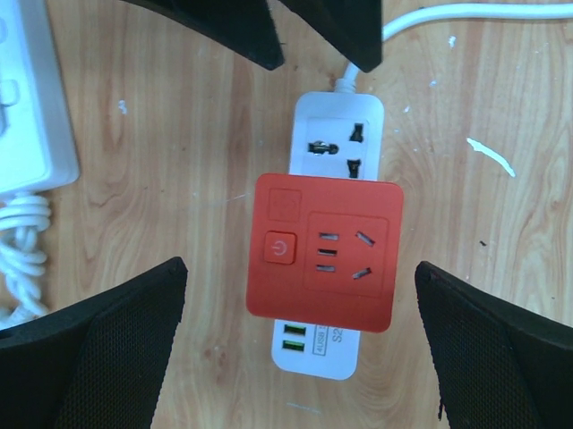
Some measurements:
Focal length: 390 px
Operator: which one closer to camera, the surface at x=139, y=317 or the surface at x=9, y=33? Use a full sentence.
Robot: Between the surface at x=139, y=317 and the surface at x=9, y=33, the one closer to the camera is the surface at x=139, y=317.
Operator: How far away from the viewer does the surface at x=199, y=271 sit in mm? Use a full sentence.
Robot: As far as I can tell, the surface at x=199, y=271 is 263mm from the camera.
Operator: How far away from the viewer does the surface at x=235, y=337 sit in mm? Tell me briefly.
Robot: The surface at x=235, y=337 appears at a camera distance of 258mm.
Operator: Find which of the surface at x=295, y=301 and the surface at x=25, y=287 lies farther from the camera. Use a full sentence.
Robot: Between the surface at x=25, y=287 and the surface at x=295, y=301, the one that lies farther from the camera is the surface at x=25, y=287.
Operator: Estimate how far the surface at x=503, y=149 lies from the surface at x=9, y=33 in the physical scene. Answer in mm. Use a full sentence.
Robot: Going straight from the surface at x=9, y=33 to the surface at x=503, y=149 covers 319mm.
